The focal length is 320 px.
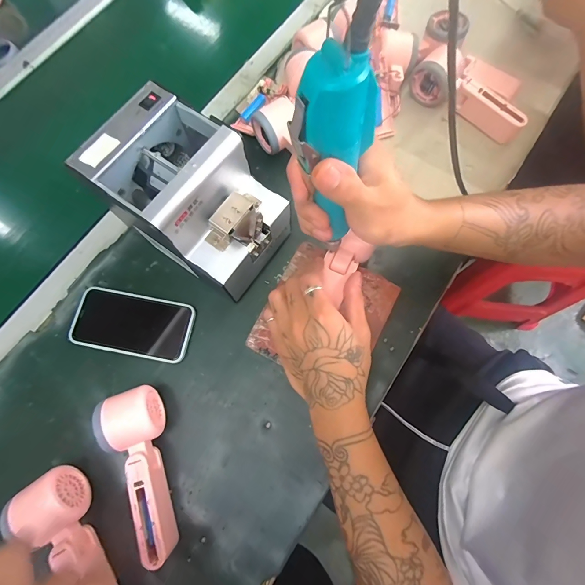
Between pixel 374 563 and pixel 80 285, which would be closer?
pixel 374 563

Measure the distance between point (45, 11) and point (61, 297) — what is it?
83.1 cm

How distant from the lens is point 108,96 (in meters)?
0.69

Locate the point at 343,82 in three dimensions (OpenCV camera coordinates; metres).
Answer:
(0.026, -0.107, 0.163)

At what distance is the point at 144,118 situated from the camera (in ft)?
1.03

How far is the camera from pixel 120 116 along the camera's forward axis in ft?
1.03

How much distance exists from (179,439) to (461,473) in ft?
1.20

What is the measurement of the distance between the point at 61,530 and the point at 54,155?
82.2 centimetres

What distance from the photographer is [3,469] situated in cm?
38.2

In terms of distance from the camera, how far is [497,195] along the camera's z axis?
12.35 inches

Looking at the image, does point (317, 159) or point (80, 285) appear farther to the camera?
point (80, 285)

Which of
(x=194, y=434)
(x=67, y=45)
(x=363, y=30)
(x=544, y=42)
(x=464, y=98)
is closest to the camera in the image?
(x=363, y=30)

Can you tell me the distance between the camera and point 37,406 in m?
0.39

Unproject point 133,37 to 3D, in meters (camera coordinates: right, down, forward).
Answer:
(-0.324, -0.520, 0.654)

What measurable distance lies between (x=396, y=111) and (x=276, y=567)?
1.942ft

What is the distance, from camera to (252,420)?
0.38m

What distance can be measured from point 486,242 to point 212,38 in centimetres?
71.2

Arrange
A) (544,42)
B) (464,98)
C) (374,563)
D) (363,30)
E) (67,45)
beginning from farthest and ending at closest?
(67,45), (544,42), (464,98), (374,563), (363,30)

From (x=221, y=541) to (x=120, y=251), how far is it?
369mm

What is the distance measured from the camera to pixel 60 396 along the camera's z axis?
15.47 inches

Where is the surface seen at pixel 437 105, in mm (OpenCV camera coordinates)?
(215, -277, 476)

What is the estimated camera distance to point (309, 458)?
0.36 m

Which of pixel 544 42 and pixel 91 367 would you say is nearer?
pixel 91 367
